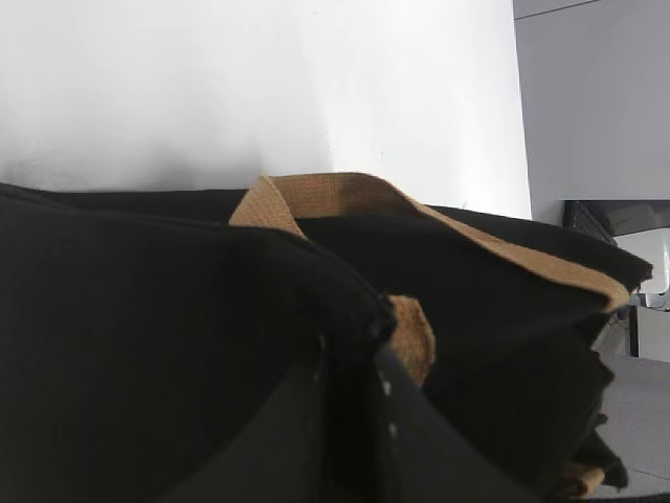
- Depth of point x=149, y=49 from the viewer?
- 251 millimetres.
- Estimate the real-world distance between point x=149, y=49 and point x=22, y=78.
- 59 millimetres.
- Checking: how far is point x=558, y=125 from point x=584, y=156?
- 82 millimetres.
